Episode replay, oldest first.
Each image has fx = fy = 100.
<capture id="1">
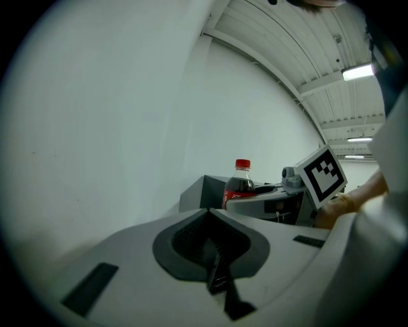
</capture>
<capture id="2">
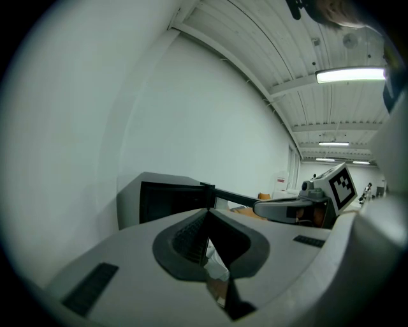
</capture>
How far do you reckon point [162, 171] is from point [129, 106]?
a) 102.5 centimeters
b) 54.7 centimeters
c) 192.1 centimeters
b)
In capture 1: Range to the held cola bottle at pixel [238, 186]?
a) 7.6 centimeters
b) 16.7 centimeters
b)
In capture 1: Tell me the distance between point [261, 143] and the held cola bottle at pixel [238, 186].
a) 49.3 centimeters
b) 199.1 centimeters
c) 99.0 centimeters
c)
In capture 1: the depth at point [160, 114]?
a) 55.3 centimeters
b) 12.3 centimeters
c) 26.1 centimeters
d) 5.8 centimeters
a)
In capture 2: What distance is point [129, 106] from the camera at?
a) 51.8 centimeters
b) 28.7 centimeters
a)
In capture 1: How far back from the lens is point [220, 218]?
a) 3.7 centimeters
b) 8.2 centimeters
b)
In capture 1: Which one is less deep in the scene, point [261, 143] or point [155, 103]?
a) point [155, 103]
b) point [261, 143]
a)
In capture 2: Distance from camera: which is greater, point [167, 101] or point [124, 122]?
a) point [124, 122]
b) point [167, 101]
b)
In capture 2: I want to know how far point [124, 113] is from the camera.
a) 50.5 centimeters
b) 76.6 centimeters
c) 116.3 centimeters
a)
